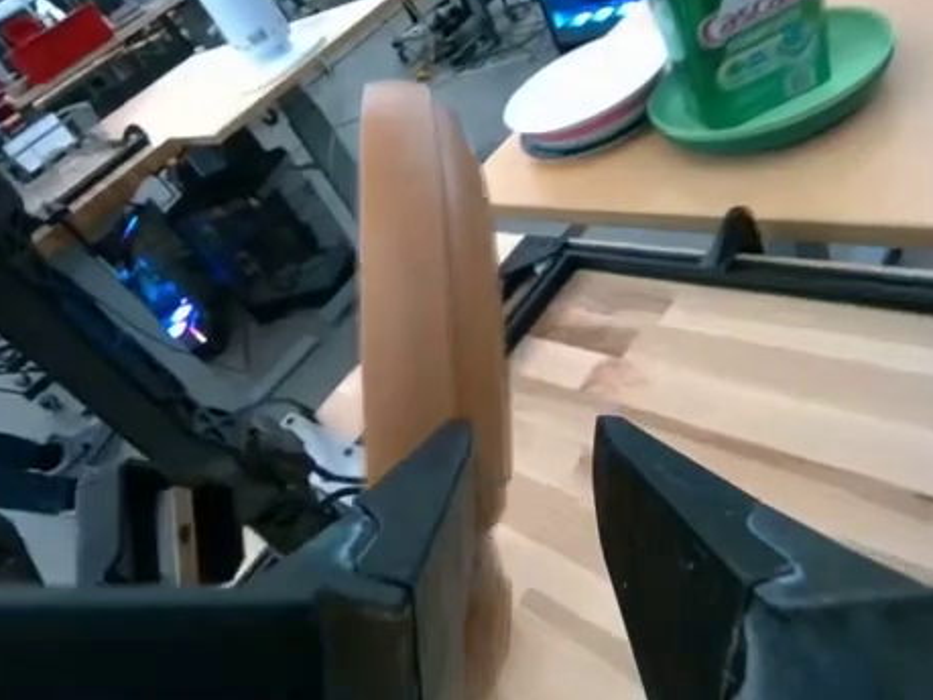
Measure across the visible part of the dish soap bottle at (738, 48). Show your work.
True span ≈ 16.2 cm
Opposite edges: (667, 48), (826, 48)
Apparent span = 826 − 667 = 159 px
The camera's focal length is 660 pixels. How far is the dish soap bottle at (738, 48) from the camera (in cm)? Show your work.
Depth = focal length × true span ÷ apparent span = 660 × 16.2 ÷ 159 = 67.2 cm
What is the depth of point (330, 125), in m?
2.157
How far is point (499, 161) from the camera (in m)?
0.974
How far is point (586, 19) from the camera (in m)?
2.857
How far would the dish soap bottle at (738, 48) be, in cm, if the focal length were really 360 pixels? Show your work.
Depth = focal length × true span ÷ apparent span = 360 × 16.2 ÷ 159 = 36.7 cm
